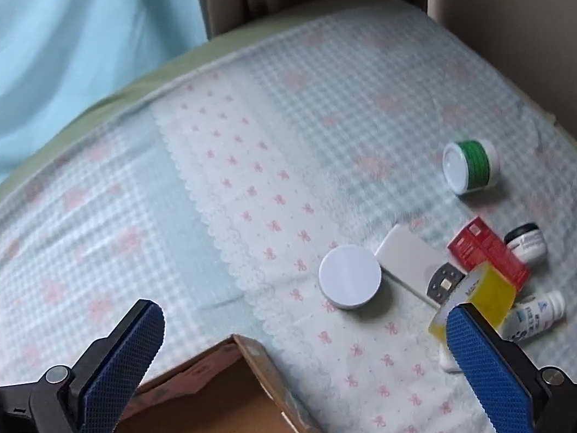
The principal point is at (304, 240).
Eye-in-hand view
I need the 3D location of the green-banded jar in the camera's coordinate frame (x forward, y right, z down). What is it in mm? -> (377, 202, -58)
position of the yellow tape roll wrt camera, x forward, y right, z down, units mm? -> (255, 159, 73)
